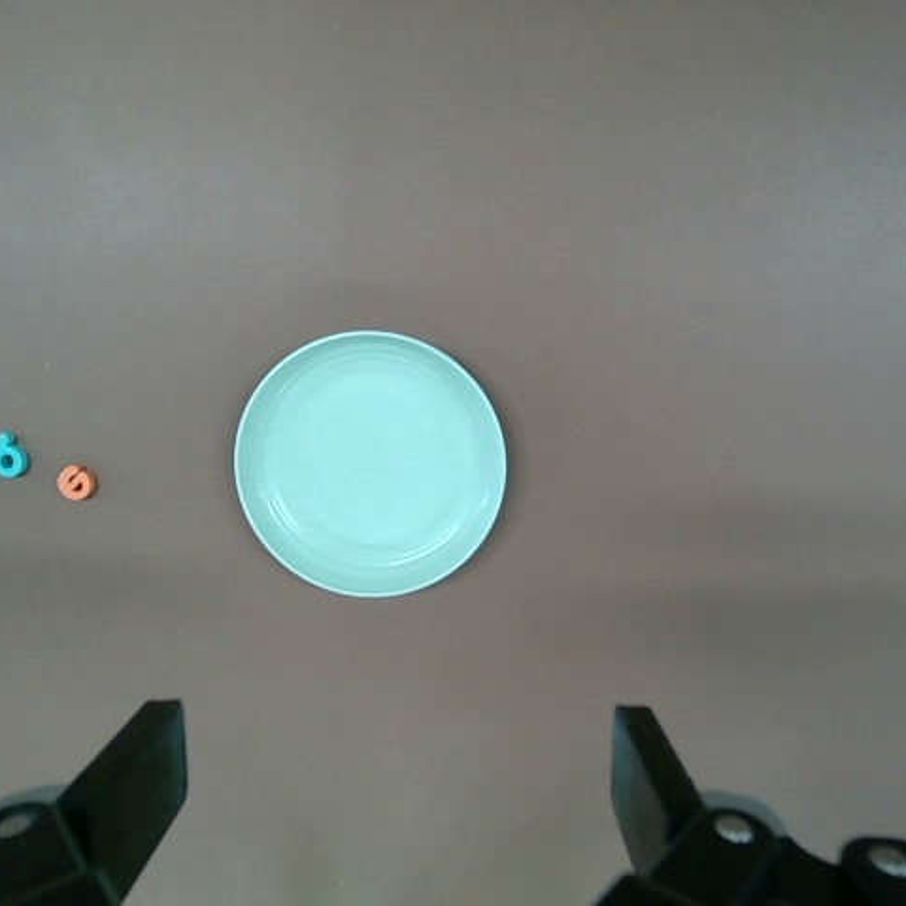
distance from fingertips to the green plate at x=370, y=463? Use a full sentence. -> Measured from the fingertips, the green plate at x=370, y=463 is 39.6 cm away.
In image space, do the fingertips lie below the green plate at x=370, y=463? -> Yes.
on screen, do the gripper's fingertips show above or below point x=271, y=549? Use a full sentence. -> The gripper's fingertips appear below point x=271, y=549 in the photo.
